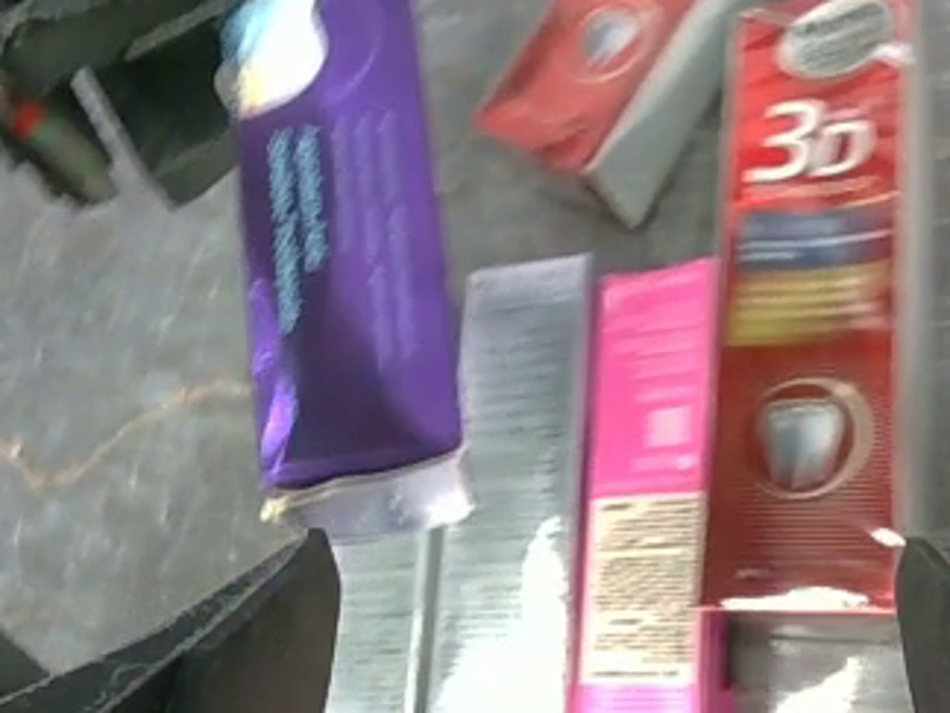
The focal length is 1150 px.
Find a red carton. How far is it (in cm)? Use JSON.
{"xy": [822, 374], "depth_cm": 31.7}
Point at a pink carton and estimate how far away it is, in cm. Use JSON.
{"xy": [652, 696], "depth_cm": 31.1}
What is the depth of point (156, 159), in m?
0.299
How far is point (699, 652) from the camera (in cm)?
31.1
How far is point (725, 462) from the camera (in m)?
0.319
